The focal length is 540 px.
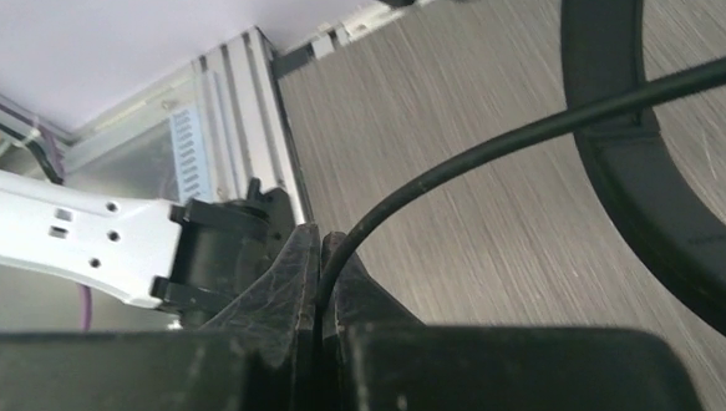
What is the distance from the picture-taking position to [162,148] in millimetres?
587

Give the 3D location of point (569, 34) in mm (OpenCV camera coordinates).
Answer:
(49, -41, 130)

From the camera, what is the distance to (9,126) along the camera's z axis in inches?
22.93

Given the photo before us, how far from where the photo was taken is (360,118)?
19.84 inches

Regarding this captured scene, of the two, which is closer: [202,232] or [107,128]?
[202,232]

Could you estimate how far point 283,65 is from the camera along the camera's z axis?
58.3 centimetres

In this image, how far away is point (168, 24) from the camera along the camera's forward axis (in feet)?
1.84

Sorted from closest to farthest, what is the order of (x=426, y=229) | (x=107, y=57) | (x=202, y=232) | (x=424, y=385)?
(x=424, y=385), (x=202, y=232), (x=426, y=229), (x=107, y=57)

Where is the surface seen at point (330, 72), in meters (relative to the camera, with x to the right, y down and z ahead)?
(-0.033, -0.134, 0.538)

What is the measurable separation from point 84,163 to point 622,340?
2.275 ft

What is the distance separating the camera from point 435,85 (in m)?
0.49

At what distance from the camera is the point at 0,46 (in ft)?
1.71

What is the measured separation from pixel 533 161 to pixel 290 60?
29.0 cm

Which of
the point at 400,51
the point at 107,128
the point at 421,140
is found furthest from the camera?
the point at 107,128

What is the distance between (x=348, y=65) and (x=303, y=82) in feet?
0.17

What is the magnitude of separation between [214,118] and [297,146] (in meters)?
0.12

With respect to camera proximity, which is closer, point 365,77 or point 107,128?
point 365,77

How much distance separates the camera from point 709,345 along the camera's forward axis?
1.138 ft

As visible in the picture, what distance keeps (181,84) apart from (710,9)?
51.8 centimetres

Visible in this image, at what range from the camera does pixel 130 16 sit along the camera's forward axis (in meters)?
0.54

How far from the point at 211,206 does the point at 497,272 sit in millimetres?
214

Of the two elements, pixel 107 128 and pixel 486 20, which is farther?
pixel 107 128

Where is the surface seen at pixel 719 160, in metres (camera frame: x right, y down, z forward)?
(0.244, -0.032, 0.381)
